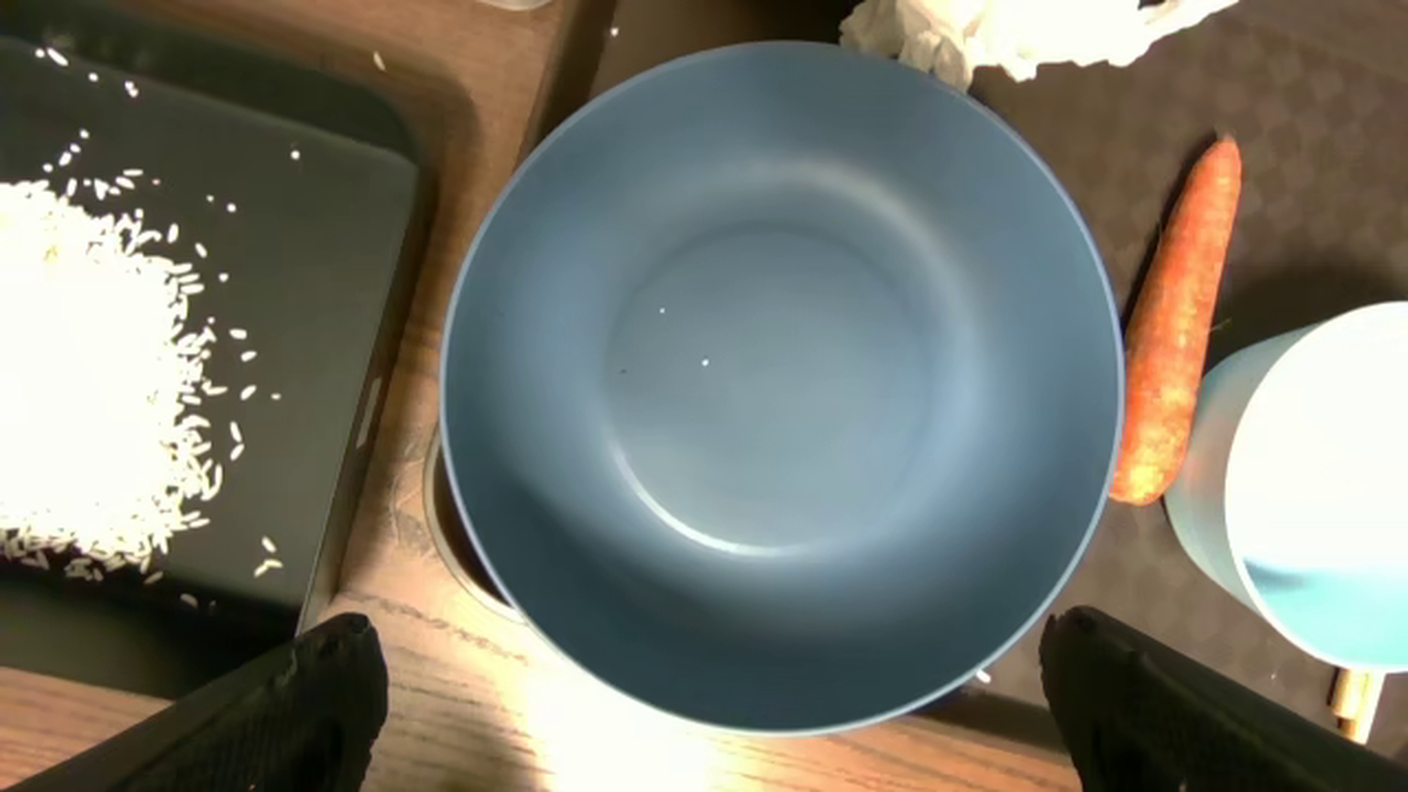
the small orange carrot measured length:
0.13 m
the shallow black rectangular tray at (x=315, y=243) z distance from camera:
0.24 m
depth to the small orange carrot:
0.24 m
